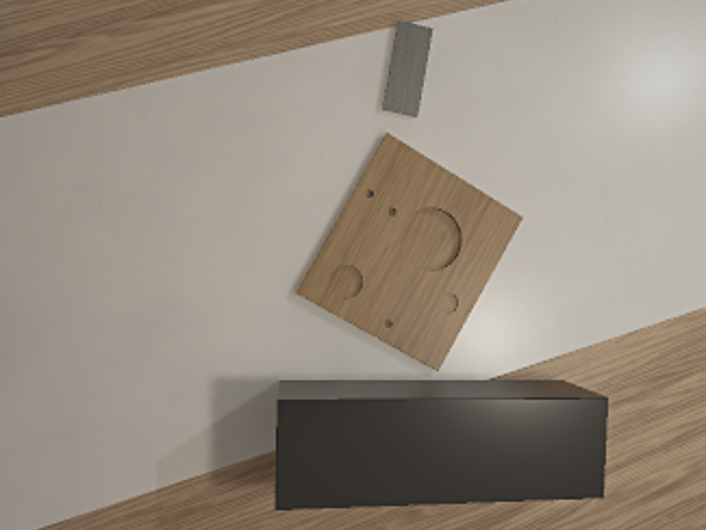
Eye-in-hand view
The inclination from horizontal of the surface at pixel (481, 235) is 0 degrees.
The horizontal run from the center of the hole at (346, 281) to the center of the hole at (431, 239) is 70 millimetres.
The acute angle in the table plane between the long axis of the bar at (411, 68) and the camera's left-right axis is 80 degrees.
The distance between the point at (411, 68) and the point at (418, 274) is 150 millimetres.
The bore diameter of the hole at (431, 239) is 47 millimetres.
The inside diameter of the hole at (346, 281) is 24 millimetres.
